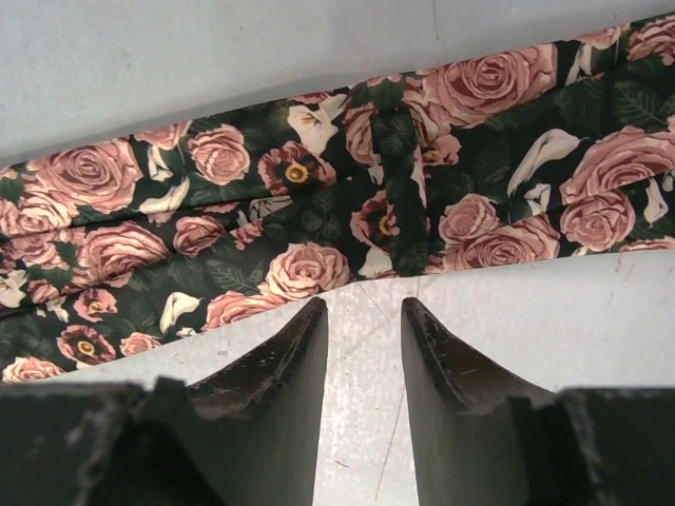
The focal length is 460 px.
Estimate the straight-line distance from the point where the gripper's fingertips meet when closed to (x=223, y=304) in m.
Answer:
0.052

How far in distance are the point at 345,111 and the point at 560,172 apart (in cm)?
6.7

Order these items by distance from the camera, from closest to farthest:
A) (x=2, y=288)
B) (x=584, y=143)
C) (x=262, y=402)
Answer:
(x=262, y=402)
(x=584, y=143)
(x=2, y=288)

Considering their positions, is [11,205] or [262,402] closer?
[262,402]

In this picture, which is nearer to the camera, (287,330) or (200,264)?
(287,330)

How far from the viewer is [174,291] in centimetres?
16.6

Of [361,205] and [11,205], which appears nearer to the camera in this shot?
[361,205]

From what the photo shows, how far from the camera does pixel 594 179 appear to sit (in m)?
0.132

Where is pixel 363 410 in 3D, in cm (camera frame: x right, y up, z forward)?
(1.1, -6.6, 19.1)

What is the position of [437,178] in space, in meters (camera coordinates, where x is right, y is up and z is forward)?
(0.031, 0.023, 0.137)

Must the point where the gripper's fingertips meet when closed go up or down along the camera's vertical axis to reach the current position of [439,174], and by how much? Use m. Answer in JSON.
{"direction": "up", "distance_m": 0.042}

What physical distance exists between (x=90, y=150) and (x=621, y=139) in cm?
16.7

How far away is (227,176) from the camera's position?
0.496 ft

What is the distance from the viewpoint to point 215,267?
15.8 centimetres

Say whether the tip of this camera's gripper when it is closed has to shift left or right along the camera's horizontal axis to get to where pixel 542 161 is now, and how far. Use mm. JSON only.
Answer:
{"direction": "right", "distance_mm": 53}

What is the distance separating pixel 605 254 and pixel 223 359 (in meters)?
0.151

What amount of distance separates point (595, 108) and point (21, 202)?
0.632 feet

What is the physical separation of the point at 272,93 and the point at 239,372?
92 mm

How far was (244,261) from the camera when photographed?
6.14 inches

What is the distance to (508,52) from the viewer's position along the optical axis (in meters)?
0.126

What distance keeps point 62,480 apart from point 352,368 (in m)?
0.156

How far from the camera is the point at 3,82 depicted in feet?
0.508

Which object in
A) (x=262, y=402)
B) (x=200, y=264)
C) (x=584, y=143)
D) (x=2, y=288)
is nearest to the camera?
(x=262, y=402)

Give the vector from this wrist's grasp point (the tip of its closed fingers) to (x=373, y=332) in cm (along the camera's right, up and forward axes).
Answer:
(0.6, -1.3, 2.5)

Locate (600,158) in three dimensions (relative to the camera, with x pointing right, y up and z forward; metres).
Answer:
(0.078, 0.028, 0.129)

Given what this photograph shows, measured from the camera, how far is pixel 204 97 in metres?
0.147

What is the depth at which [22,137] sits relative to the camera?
0.531ft
